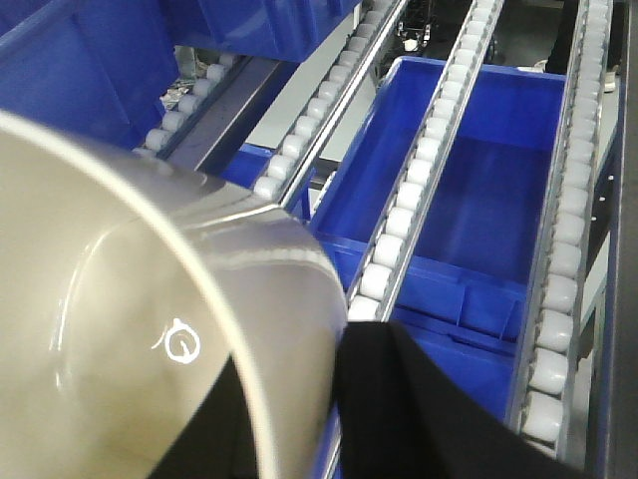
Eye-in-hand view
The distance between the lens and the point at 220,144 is 55.2 cm.
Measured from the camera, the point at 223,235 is 8.2 cm away.
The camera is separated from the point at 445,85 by 61.6 cm.
